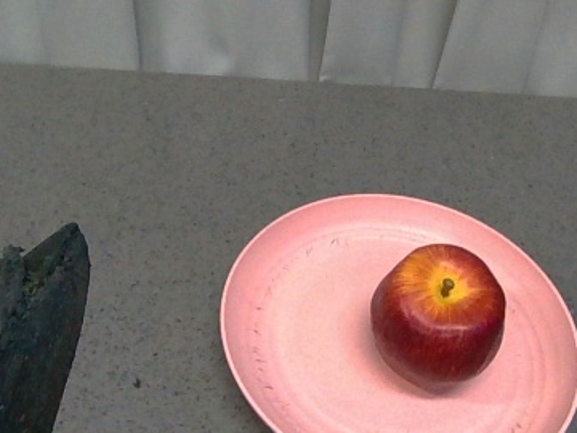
The approach-axis offset between the TCP and the apple is 17.8 cm.
For the TCP to aim directly at the apple, the required in-plane correction is 7.4 cm right and 20.1 cm down.
The gripper's vertical error to the plate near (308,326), expressed in its own frame, is 25.9 cm down.
Ignoring sideways offset, the plate is ahead of the fingertips along the gripper's axis by 22.3 cm.
